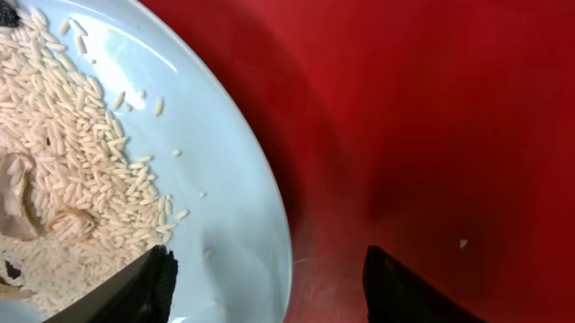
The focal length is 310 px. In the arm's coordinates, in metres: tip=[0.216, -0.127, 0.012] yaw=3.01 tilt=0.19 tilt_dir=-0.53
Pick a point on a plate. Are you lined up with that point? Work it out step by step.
Plate: pixel (235, 223)
Where the gripper would land: (272, 235)
Offset right in the image ≈ -0.014 m
Offset up in the image ≈ 0.001 m
Image right, in the arm's axes = (cos(yaw), sin(yaw)) = (cos(3.01), sin(3.01)) = (-0.991, 0.131)
Image up, in the arm's axes = (-sin(yaw), cos(yaw)) = (-0.131, -0.991)
Move = offset right * image right + offset up * image up = -0.014 * (-0.991, 0.131) + 0.001 * (-0.131, -0.991) = (0.014, -0.003) m
New position = tip + move = (0.216, -0.127) + (0.014, -0.003) = (0.230, -0.130) m
Length of the move = sqrt(0.014^2 + (-0.003)^2) = 0.014 m
Lined up (within 0.02 m)? 0.014 < 0.02, so yes
